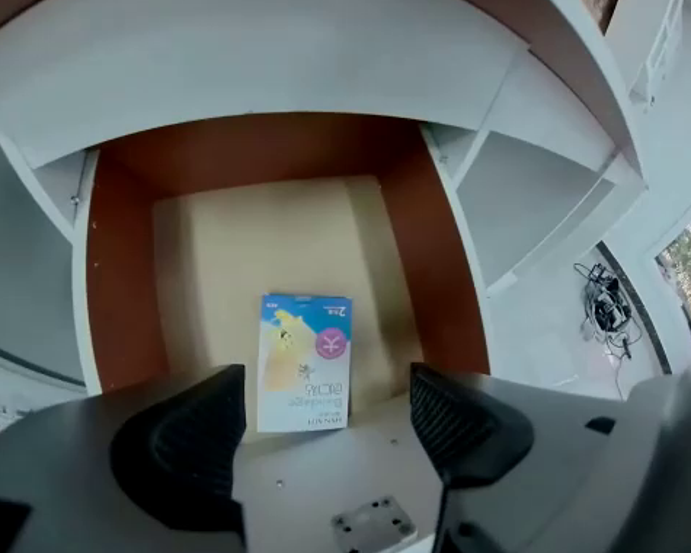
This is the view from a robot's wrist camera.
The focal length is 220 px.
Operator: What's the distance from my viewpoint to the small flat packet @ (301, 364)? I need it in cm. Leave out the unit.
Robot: 19.6
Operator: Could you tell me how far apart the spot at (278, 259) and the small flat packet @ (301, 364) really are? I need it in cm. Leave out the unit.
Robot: 11.5
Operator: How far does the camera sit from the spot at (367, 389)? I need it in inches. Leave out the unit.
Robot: 9.2
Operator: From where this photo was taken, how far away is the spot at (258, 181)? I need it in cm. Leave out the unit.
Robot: 23.4
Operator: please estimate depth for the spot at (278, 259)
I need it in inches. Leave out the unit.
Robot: 9.4
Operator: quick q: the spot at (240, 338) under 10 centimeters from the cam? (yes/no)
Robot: No.
